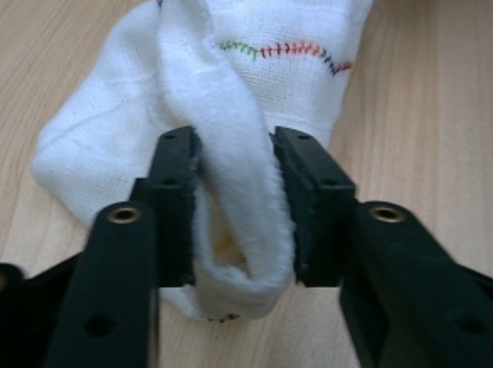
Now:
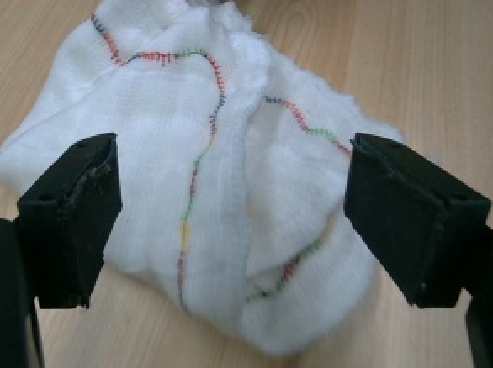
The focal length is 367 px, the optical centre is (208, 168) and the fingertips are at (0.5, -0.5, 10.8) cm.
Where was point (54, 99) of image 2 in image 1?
[108, 90]
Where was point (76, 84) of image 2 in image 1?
[134, 75]
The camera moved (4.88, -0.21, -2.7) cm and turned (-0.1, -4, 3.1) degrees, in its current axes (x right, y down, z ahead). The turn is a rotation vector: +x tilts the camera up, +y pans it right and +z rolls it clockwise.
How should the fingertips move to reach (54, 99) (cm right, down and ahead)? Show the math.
In image 1: (108, 90)
Lens distortion: small
Without the rotation = (108, 90) rotated by (0.1, 4, -3.1) degrees = (131, 95)
Parallax in x = 131 - 54 = 77 px
Pixels from centre = 131 - 208 = -77 px
Depth = (focal length * move right - pixels from centre * move ahead) / parallax = (367 * 4.88 - (-77) * (-2.7)) / 77 = (1790.96 - 207.9) / 77 = 1583.06 / 77 = 20.6 cm
Right of the camera = (x - centre x) * depth / focal length = (54 - 208) * 20.6 / 367 = -8.6 cm
Down from the camera = (y - centre y) * depth / focal length = (99 - 168) * 20.6 / 367 = -3.9 cm
From the fingertips = (right, down, depth) - fingertips = (-8.6, -3.9, 20.6) - (0.5, -0.5, 10.8) = (-9.1, -3.4, 9.8) cm
Between the fingers? no
